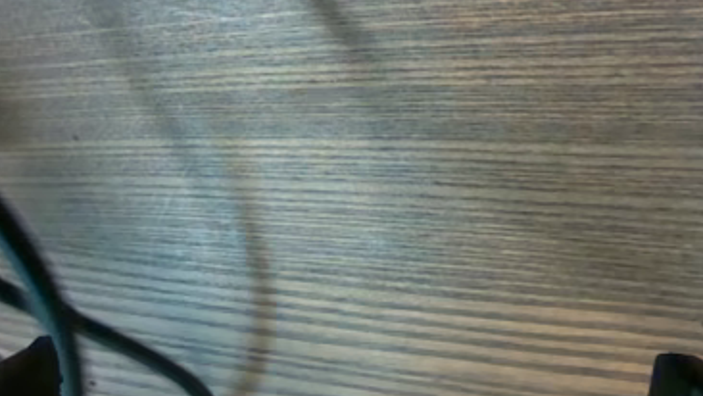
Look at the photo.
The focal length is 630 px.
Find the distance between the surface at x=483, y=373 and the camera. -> About 0.183 meters
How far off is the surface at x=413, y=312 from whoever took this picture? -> About 0.180 meters
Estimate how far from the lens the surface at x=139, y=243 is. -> About 0.207 meters
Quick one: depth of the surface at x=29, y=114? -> About 0.196 meters
